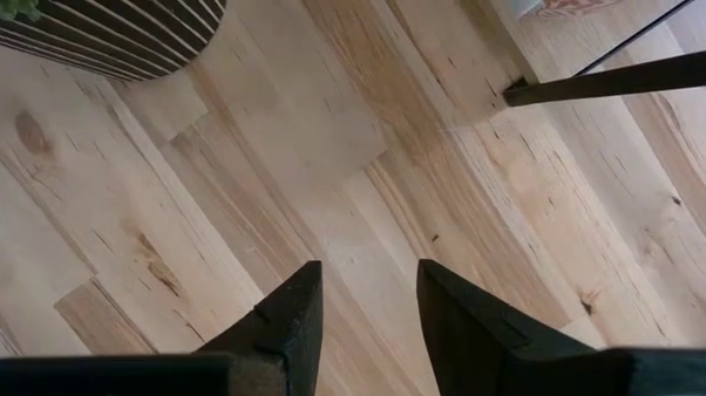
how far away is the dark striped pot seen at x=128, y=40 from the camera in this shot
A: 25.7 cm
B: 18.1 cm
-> B
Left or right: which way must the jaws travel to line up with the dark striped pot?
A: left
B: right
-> A
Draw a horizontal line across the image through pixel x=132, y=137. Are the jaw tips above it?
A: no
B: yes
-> A
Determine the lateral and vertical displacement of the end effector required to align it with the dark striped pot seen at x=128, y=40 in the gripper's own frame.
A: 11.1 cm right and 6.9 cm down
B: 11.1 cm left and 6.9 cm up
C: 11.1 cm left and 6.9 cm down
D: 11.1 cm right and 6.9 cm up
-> B
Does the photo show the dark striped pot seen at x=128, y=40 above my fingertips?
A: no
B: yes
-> B
